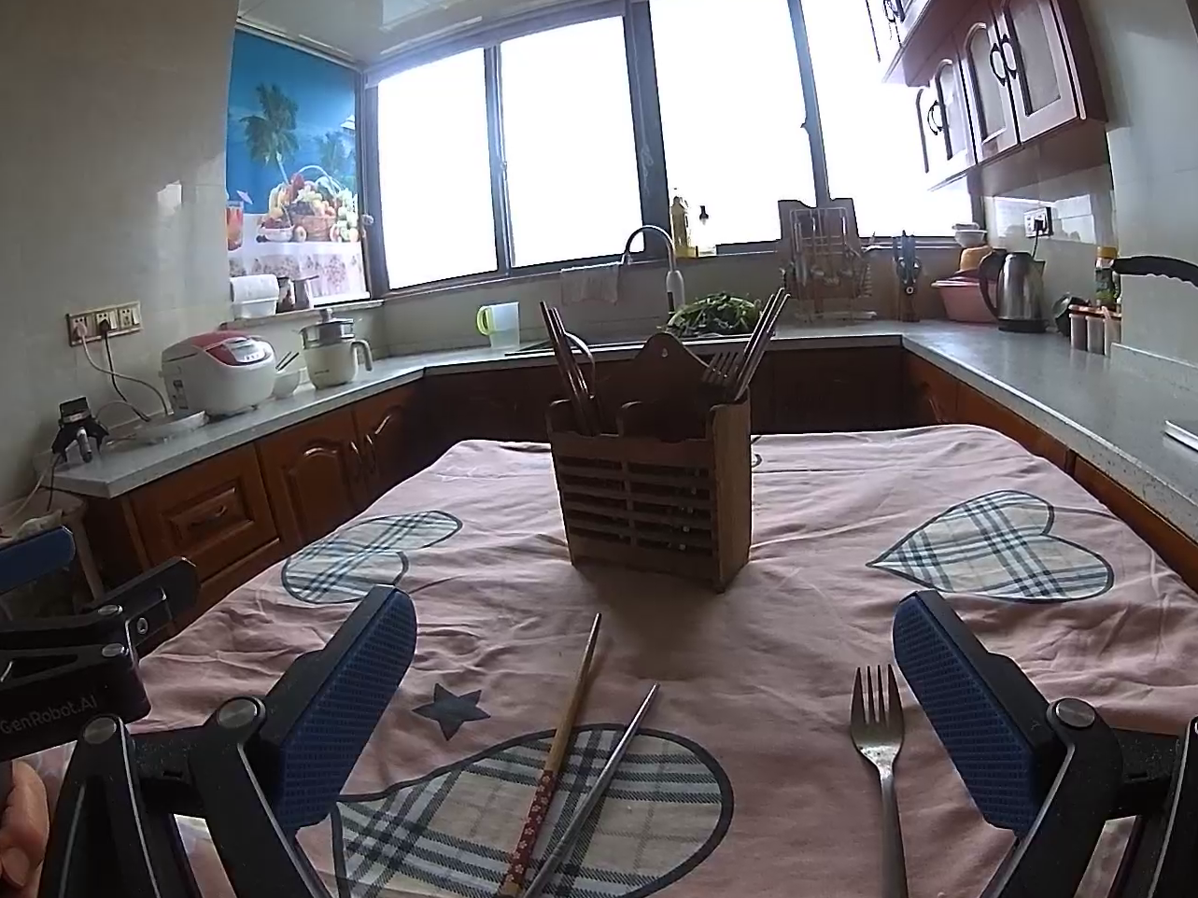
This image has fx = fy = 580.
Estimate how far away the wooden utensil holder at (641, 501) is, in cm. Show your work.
True size ~ 15.5 cm
Edges: (560, 496), (750, 495)
Size in pixels = sqrt((750 - 560)**2 + (496 - 495)**2) = 190 px
Distance = focal length * true size / size in pixels = 580 * 15.5 / 190 = 47.3 cm
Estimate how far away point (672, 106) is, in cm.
208.7
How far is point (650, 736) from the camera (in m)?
0.271
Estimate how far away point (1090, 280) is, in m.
1.154
